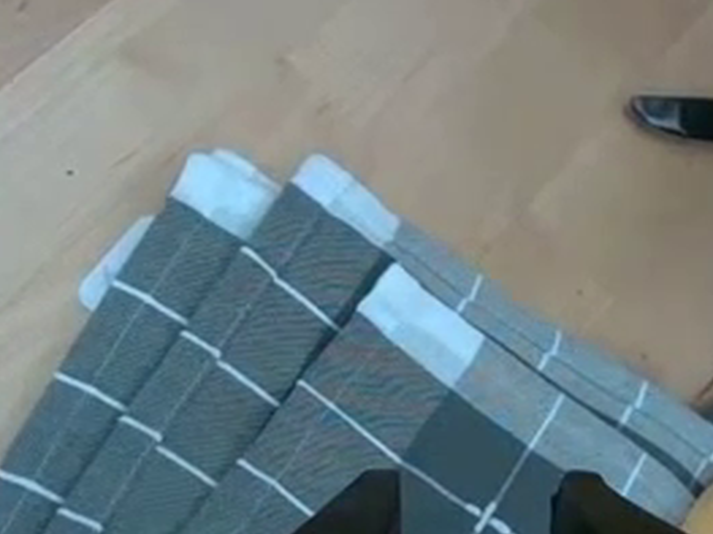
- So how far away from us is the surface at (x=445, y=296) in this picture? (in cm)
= 29.4
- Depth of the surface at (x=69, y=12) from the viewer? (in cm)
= 28.1
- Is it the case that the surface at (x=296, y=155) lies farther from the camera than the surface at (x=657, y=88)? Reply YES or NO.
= NO
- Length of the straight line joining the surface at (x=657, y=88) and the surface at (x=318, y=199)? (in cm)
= 15.1
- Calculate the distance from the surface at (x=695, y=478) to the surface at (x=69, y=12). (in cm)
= 25.7
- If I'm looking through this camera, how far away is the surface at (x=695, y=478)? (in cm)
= 29.8
